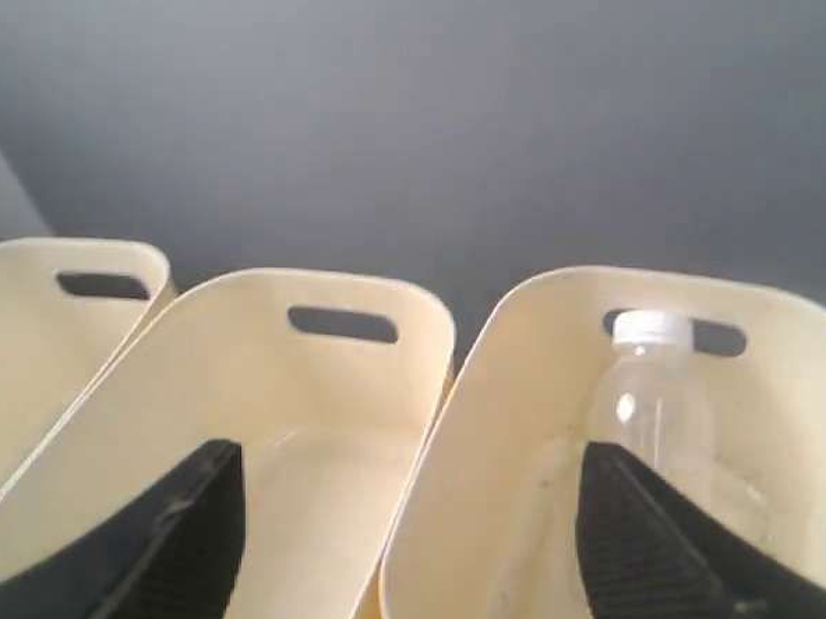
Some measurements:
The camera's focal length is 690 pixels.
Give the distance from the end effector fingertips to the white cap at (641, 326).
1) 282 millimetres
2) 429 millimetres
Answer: 1) 282 millimetres
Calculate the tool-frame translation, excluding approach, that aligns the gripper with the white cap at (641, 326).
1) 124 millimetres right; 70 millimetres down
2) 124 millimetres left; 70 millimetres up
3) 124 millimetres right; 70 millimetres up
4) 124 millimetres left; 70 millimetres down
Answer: 1) 124 millimetres right; 70 millimetres down
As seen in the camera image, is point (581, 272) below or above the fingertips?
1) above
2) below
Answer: 1) above
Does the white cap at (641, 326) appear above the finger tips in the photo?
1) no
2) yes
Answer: 2) yes
